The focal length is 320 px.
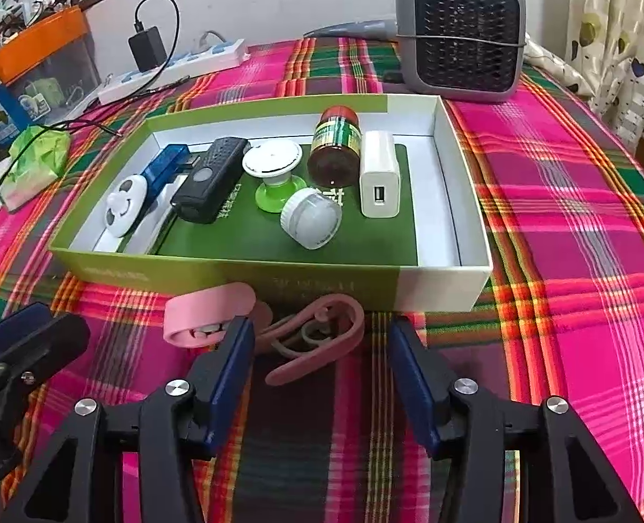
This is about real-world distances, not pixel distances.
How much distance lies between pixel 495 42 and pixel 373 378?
0.270 metres

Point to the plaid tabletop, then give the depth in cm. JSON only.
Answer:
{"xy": [583, 258], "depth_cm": 14.5}

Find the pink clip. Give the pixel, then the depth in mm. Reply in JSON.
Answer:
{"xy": [315, 337], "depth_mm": 134}

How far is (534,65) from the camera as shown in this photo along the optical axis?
0.331 meters

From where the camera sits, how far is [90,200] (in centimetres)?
18.4

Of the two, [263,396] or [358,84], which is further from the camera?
[358,84]

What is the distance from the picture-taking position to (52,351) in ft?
0.290

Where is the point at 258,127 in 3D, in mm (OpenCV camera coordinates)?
(-50, -104, 233)

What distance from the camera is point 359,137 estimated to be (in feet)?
0.621

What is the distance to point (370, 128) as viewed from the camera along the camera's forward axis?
0.732 ft

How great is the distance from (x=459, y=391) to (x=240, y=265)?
92mm

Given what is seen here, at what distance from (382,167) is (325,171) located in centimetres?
4.4

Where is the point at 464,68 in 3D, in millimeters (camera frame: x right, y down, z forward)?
(125, -165, 224)

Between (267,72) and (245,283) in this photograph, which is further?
(267,72)

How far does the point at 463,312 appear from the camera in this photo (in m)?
0.140

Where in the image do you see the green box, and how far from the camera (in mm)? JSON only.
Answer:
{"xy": [225, 274], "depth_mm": 135}

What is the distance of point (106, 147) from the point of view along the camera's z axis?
0.958ft

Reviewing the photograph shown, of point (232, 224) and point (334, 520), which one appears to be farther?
point (232, 224)

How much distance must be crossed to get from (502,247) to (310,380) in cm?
12.1

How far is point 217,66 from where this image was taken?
0.375 meters

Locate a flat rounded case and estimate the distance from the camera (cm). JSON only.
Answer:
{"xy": [209, 311], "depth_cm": 13.1}
